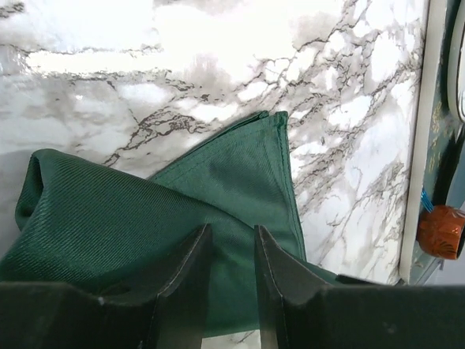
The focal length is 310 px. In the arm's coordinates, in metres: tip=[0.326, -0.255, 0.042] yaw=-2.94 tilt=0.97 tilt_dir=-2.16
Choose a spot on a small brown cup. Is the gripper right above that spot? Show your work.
Small brown cup: at (442, 232)
Spot straight below the gripper: (201, 220)
Gap right in the picture ≈ 0.394 m
Gap up in the picture ≈ -0.112 m
Picture right, in the arm's axes = (cos(yaw), sin(yaw)) = (cos(-2.94), sin(-2.94)) = (-0.980, -0.200)
Picture up, in the arm's axes = (-sin(yaw), cos(yaw)) = (0.200, -0.980)
Move = gap right * picture right + gap up * picture up = 0.394 * (-0.980, -0.200) + (-0.112) * (0.200, -0.980) = (-0.409, 0.031) m
New position = tip + move = (0.326, -0.255) + (-0.409, 0.031) = (-0.083, -0.224) m
Length of the move = sqrt((-0.409)^2 + 0.031^2) = 0.410 m
Lined up (within 0.02 m)? 0.410 >= 0.02, so no
